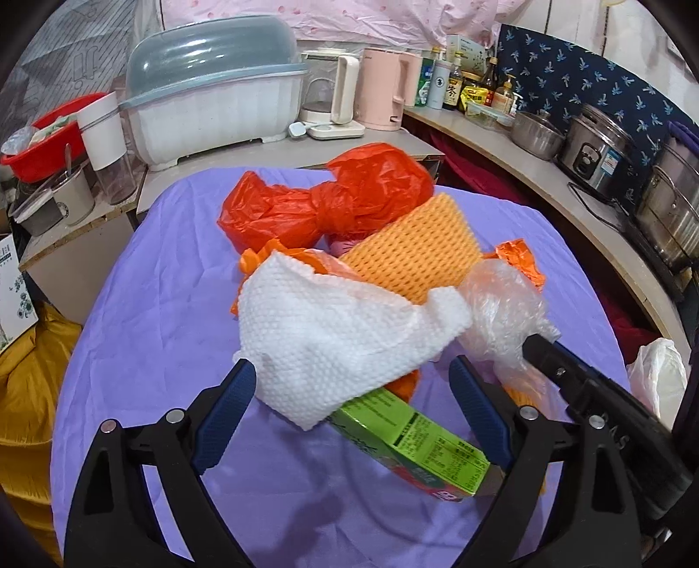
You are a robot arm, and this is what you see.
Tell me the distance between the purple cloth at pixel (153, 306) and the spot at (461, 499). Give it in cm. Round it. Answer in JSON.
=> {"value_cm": 29}
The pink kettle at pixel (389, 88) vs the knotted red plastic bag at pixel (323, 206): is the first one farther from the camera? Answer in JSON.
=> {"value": true}
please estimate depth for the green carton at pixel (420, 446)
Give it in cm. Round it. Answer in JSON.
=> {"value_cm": 13}
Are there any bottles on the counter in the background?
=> Yes, there are.
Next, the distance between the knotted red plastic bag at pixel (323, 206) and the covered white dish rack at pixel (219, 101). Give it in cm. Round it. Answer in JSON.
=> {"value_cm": 41}
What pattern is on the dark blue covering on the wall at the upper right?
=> It has a pattern of small, light leaf-like or floral shapes.
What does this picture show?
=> A two-fingered gripper reaches over a cloth-covered table holding a pile of household items, with kitchen counters behind it.
